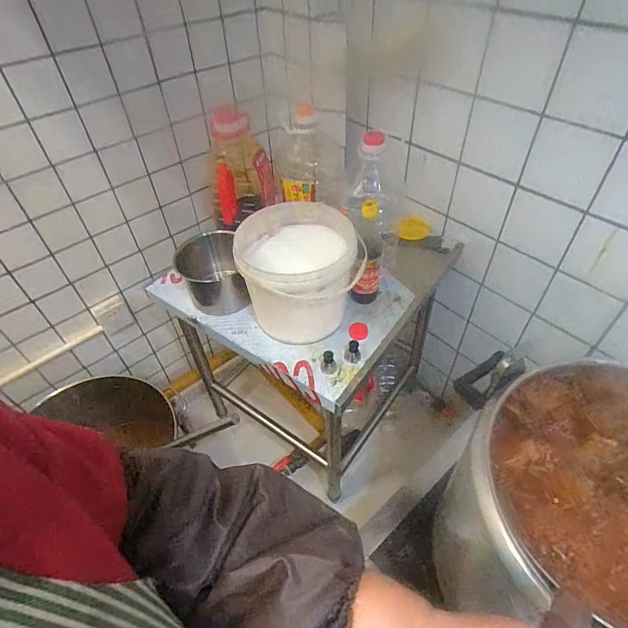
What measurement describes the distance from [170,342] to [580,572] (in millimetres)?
1393

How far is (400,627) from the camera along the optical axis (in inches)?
10.86

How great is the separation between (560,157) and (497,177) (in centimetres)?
14.3

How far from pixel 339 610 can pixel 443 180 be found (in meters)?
1.00

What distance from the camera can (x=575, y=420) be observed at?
2.167ft

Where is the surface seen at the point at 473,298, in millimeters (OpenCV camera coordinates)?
(477, -48, 1229)

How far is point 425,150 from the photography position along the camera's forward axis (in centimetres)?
106.5

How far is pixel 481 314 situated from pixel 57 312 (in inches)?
47.91

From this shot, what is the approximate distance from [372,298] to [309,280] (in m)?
0.28

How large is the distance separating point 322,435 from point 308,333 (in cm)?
61.5

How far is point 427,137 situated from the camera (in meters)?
1.04

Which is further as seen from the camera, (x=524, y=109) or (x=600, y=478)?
(x=524, y=109)

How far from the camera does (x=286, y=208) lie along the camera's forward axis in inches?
36.29

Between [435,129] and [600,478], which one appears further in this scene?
[435,129]

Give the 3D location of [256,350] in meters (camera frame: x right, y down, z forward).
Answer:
(-0.129, 0.082, 0.927)

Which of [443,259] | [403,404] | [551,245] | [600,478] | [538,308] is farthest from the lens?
[403,404]

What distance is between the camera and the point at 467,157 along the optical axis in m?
0.96

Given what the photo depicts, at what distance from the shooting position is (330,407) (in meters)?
0.81

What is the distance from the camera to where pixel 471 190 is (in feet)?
3.29

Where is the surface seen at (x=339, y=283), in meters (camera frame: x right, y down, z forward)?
(0.049, -0.058, 0.783)

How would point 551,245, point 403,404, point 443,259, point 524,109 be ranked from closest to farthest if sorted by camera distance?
1. point 524,109
2. point 551,245
3. point 443,259
4. point 403,404

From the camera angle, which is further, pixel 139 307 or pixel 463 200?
pixel 139 307

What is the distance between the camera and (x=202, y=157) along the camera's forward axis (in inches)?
46.68
